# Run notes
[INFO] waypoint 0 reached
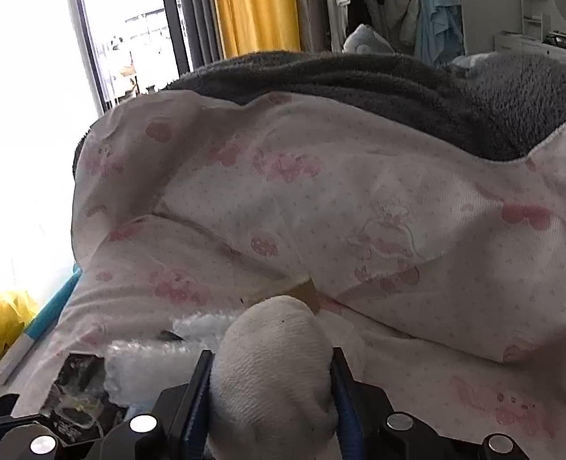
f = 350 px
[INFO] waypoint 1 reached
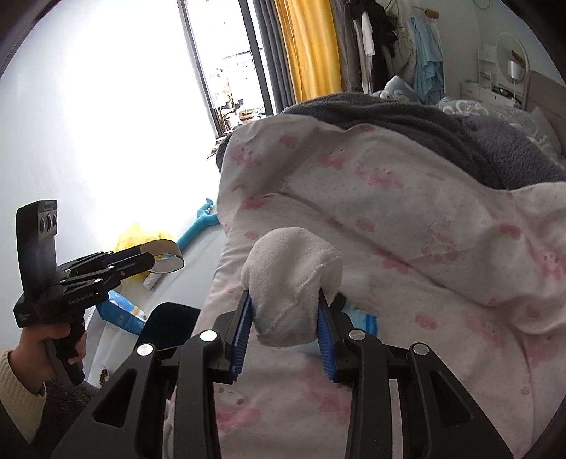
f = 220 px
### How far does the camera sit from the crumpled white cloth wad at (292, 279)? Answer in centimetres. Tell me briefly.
11.3 cm, roughly.

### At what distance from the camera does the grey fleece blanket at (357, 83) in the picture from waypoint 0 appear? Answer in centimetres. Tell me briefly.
About 34.4 cm.

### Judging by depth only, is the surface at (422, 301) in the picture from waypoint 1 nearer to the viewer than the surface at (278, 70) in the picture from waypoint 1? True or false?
True.

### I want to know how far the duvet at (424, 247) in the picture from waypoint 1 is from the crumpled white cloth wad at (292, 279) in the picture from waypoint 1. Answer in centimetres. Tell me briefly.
Just about 20.0 cm.

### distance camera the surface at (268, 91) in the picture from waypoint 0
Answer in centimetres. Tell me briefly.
Depth: 36.3 cm.

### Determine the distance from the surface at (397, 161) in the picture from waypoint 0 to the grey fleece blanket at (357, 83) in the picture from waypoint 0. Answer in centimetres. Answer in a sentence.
I'd say 13.8 cm.

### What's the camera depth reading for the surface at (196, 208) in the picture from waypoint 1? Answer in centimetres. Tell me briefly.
130.3 cm, roughly.

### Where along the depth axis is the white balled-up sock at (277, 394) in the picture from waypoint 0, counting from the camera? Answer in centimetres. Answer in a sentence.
The camera is 8.5 cm from the white balled-up sock at (277, 394) in the picture from waypoint 0.

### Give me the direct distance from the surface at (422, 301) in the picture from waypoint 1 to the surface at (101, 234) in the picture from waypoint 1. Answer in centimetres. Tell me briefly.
approx 124.3 cm

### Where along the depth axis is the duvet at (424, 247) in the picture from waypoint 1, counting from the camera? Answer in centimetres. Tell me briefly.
22.2 cm or so.

